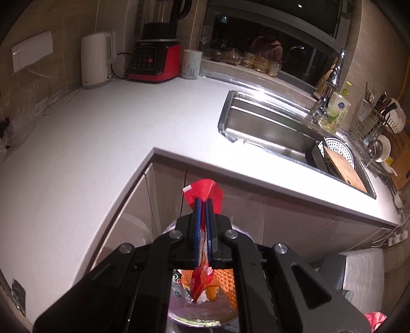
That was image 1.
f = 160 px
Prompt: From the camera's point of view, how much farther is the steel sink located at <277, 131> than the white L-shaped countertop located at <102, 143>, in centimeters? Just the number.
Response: 40.3

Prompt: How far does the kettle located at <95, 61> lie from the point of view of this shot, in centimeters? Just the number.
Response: 42.2

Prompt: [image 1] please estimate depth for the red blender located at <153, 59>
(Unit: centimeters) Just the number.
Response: 48.6

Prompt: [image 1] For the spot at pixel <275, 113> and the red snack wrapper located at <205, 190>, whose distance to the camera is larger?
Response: spot at pixel <275, 113>

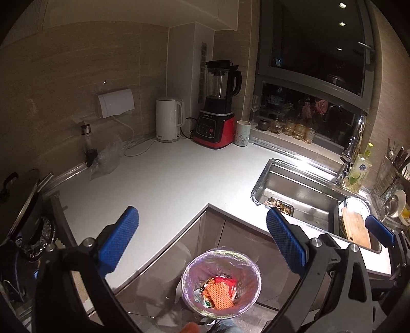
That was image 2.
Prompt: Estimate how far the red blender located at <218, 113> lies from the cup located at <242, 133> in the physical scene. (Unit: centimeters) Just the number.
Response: 18.4

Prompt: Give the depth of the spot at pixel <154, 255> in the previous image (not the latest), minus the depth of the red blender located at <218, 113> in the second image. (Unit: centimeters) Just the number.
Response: -73.7

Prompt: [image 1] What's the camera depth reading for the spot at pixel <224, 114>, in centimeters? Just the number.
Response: 44.0

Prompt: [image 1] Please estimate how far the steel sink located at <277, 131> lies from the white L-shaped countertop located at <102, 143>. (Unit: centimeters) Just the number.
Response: 70.5

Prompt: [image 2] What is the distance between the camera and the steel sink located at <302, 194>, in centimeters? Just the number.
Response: 76.7

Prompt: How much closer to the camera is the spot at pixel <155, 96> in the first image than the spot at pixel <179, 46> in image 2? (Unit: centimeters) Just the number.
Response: 24.7

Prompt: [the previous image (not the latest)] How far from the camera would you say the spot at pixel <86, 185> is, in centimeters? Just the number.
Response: 21.0

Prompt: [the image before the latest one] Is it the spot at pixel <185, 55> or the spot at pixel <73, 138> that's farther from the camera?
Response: spot at pixel <185, 55>

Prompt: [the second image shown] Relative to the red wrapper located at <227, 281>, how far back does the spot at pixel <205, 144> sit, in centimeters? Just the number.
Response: 34.1

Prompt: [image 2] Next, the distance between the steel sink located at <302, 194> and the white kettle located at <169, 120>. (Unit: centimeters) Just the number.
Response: 86.7

